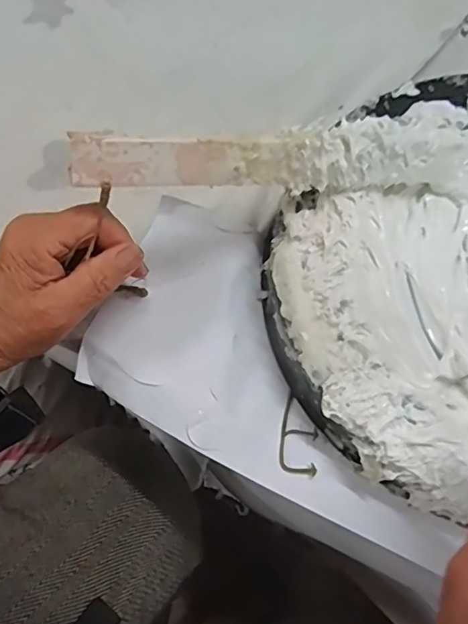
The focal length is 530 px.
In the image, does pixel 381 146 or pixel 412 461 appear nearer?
pixel 412 461

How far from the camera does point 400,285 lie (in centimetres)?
32.0

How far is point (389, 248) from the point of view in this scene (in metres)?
0.329

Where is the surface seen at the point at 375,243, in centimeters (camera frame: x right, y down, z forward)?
(8.2, -3.9, 32.5)

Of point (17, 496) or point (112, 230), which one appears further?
point (17, 496)

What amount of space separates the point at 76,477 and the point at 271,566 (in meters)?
0.632

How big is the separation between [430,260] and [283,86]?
0.597 feet

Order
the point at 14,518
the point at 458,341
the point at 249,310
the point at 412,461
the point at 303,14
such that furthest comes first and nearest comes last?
the point at 303,14 → the point at 14,518 → the point at 249,310 → the point at 458,341 → the point at 412,461

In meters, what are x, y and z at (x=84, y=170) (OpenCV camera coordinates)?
(-0.075, -0.070, 0.265)

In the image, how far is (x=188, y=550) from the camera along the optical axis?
0.465 m

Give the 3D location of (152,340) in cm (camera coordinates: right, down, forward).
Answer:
(-5.2, 1.9, 33.1)

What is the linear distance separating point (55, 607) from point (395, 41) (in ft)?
1.637

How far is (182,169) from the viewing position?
0.282 m

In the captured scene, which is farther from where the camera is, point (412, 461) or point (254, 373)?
point (254, 373)

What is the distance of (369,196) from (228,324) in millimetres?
114

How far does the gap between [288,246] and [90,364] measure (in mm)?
145

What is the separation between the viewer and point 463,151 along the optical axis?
1.082ft

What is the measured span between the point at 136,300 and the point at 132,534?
20.8cm

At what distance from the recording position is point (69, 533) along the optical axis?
0.402 meters

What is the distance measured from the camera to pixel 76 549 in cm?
39.7

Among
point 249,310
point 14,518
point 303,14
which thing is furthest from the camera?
point 303,14

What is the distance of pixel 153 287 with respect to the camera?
0.348 meters

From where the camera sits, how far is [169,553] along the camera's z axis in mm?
445
